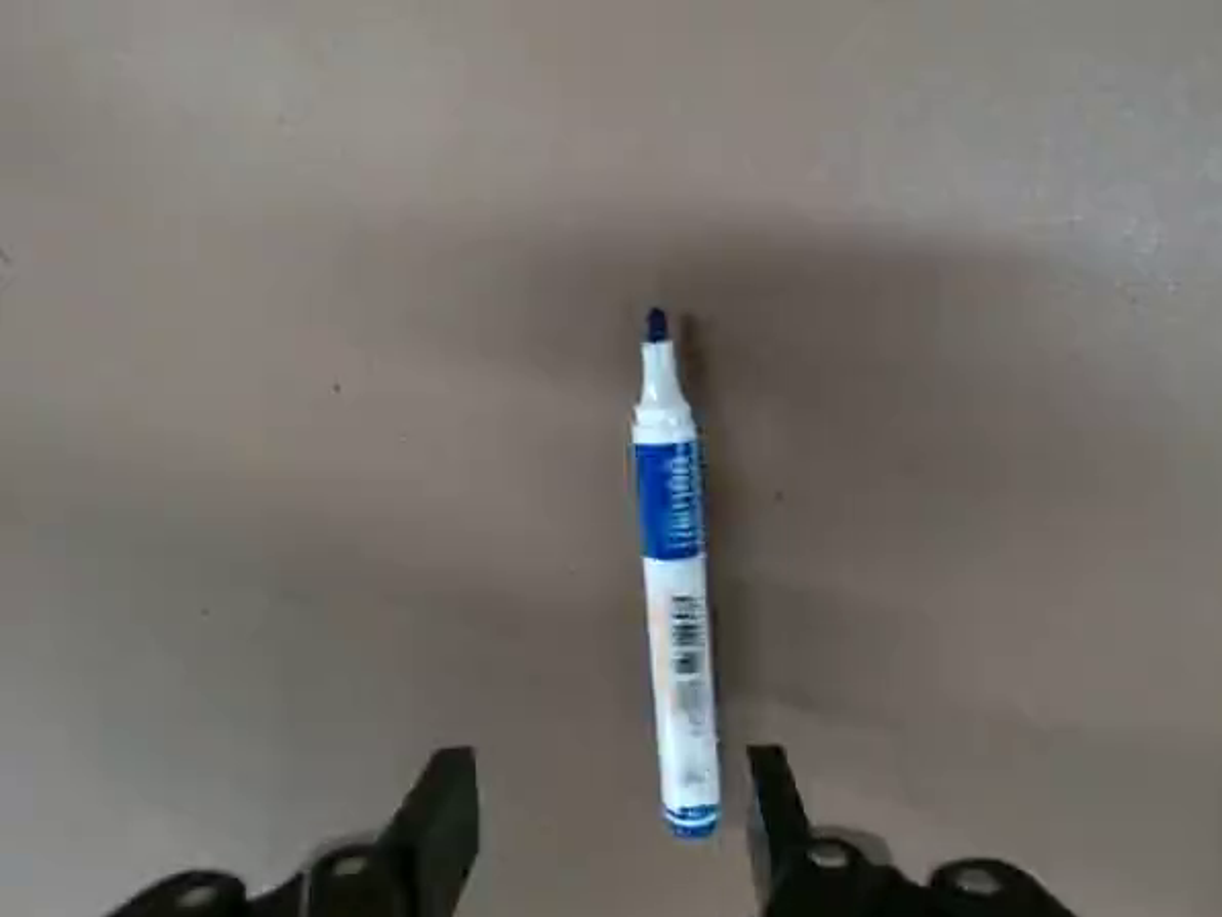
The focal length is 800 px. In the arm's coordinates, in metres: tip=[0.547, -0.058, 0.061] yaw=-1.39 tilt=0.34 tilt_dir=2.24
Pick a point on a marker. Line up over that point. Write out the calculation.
Marker: pixel (671, 577)
Spot straight below the gripper: (679, 669)
Gap right in the picture ≈ -0.003 m
Gap up in the picture ≈ 0.024 m
Picture right, in the arm's axes = (cos(yaw), sin(yaw)) = (cos(-1.39), sin(-1.39)) = (0.180, -0.984)
Picture up, in the arm's axes = (-sin(yaw), cos(yaw)) = (0.984, 0.180)
Move = gap right * picture right + gap up * picture up = -0.003 * (0.180, -0.984) + 0.024 * (0.984, 0.180) = (0.023, 0.007) m
Goal = tip + move = (0.547, -0.058) + (0.023, 0.007) = (0.570, -0.051) m
Length of the move = sqrt(0.023^2 + 0.007^2) = 0.024 m
Already lined up (within 0.02 m)? 0.024 >= 0.02, so no
